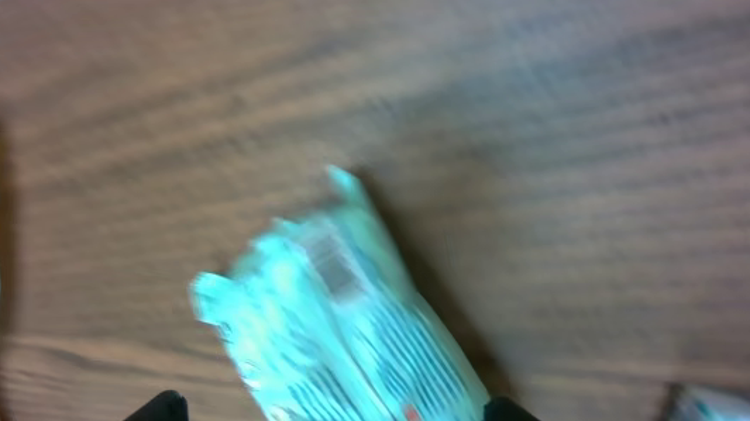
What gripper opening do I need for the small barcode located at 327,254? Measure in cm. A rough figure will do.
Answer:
Something like 1 cm.
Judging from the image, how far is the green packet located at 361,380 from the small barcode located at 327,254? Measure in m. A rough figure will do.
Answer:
approx 0.04 m
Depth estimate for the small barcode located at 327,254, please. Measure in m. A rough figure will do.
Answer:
0.15 m or so.
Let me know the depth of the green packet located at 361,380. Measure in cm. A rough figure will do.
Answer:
It's about 14 cm away.
